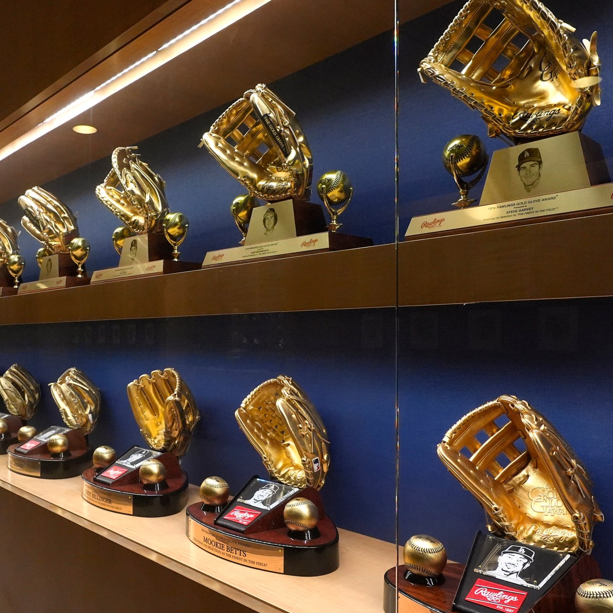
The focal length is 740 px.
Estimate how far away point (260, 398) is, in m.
1.544
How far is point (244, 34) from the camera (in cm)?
150.9
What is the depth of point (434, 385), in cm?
117.1
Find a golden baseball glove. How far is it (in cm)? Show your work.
Location: (523, 476)
Edges: (465, 416), (592, 546)
Apparent size = √((592 − 465)² + (546 − 416)²) = 182 px
True size ≈ 27.3 cm
Distance from the camera = focal length × true size / apparent size = 740 × 27.3 / 182 = 111.0 cm
